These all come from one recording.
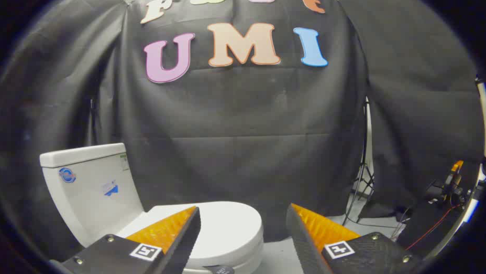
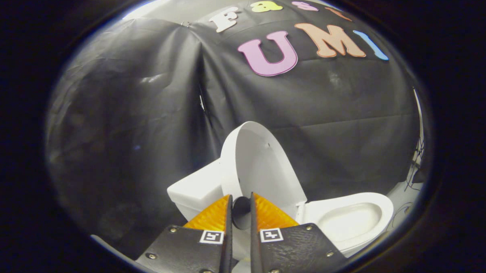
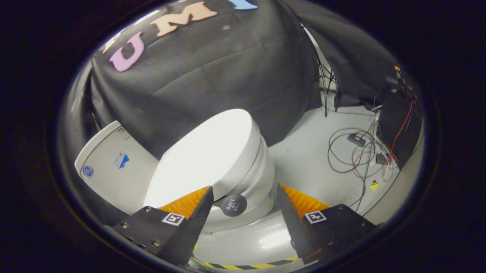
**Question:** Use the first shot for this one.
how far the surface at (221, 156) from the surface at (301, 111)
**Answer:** 47.2 cm

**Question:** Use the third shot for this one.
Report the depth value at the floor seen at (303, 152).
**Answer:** 66.3 cm

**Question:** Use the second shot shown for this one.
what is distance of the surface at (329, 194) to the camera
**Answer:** 59.2 cm

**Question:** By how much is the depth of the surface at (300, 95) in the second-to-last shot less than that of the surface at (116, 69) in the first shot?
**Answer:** 14.6 cm

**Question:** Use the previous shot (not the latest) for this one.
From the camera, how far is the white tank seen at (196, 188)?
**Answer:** 18.4 cm

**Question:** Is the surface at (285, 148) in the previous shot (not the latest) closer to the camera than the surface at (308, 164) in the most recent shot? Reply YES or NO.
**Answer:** NO

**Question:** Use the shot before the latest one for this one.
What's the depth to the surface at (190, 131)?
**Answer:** 56.7 cm

